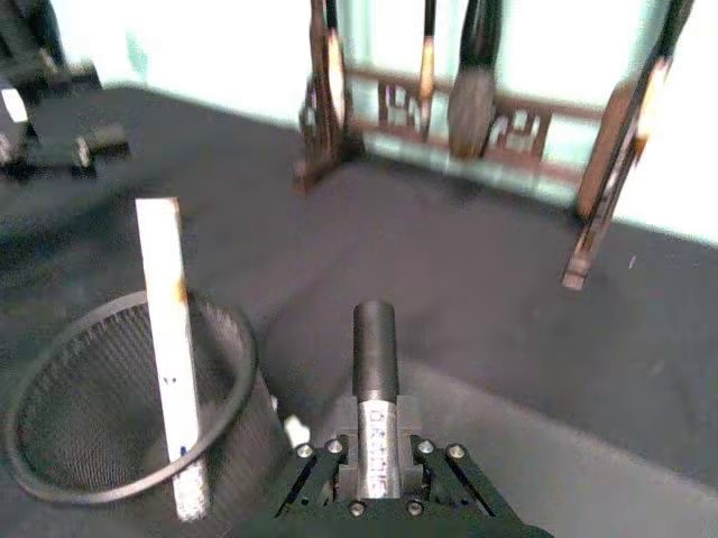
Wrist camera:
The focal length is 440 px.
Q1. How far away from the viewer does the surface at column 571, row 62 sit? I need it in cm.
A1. about 32.1 centimeters

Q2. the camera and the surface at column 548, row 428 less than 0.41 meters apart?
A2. yes

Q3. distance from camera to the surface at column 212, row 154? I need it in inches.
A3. about 19.6 inches

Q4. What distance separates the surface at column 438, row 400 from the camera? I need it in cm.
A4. about 24.9 centimeters

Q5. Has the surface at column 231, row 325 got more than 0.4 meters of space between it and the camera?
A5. no

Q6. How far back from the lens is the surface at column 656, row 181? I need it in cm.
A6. about 33.0 centimeters

